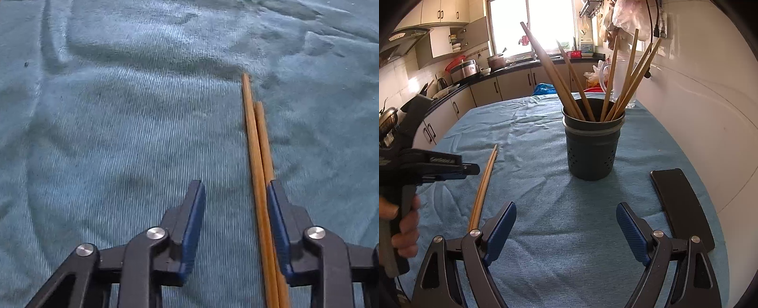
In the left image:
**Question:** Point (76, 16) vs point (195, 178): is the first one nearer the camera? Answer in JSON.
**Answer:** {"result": false}

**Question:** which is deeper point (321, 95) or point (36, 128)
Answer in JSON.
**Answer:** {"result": "point (321, 95)"}

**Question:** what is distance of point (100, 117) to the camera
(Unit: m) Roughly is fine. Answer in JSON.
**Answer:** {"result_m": 0.15}

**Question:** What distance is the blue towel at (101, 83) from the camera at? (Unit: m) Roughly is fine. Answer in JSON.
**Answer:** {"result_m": 0.16}

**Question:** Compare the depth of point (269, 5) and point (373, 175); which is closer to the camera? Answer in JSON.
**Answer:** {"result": "point (373, 175)"}

